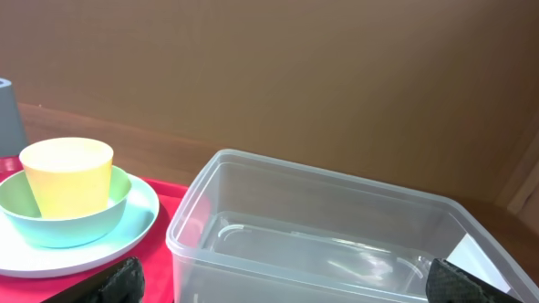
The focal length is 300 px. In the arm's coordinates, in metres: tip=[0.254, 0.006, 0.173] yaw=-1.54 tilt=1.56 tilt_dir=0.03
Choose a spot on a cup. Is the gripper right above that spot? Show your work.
Cup: pixel (66, 162)
Going straight down, the gripper lands: below the picture
Error right in the picture ~ -0.198 m
Error up in the picture ~ 0.186 m
Picture right, in the arm's axes = (cos(yaw), sin(yaw)) = (cos(-1.54), sin(-1.54)) = (0.031, -1.000)
Picture up, in the arm's axes = (-sin(yaw), cos(yaw)) = (1.000, 0.031)
Move = error right * picture right + error up * picture up = -0.198 * (0.031, -1.000) + 0.186 * (1.000, 0.031) = (0.180, 0.204) m
New position = tip + move = (0.254, 0.006) + (0.180, 0.204) = (0.434, 0.210) m
Length of the move = sqrt(0.180**2 + 0.204**2) = 0.272 m
Lined up (within 0.02 m)? 0.272 >= 0.02, so no
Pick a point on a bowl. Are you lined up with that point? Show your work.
Bowl: pixel (52, 233)
Going straight down, the gripper lands: below the picture
Error right in the picture ~ -0.190 m
Error up in the picture ~ 0.149 m
Picture right, in the arm's axes = (cos(yaw), sin(yaw)) = (cos(-1.54), sin(-1.54)) = (0.031, -1.000)
Picture up, in the arm's axes = (-sin(yaw), cos(yaw)) = (1.000, 0.031)
Move = error right * picture right + error up * picture up = -0.190 * (0.031, -1.000) + 0.149 * (1.000, 0.031) = (0.143, 0.195) m
New position = tip + move = (0.254, 0.006) + (0.143, 0.195) = (0.397, 0.201) m
Length of the move = sqrt(0.143**2 + 0.195**2) = 0.242 m
Lined up (within 0.02 m)? 0.242 >= 0.02, so no
